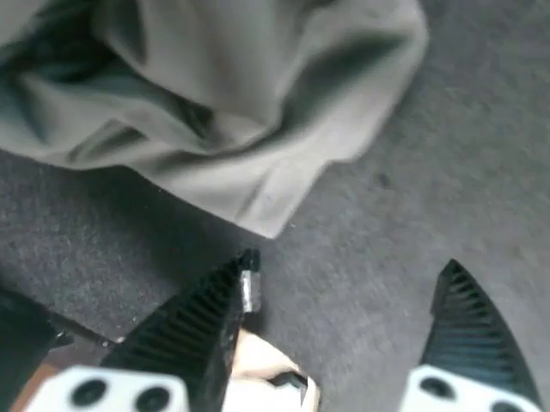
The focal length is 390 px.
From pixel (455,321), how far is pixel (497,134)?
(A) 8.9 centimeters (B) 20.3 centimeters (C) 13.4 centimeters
A
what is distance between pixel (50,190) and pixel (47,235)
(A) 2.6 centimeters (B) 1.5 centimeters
A
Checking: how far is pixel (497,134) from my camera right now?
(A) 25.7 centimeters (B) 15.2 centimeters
B
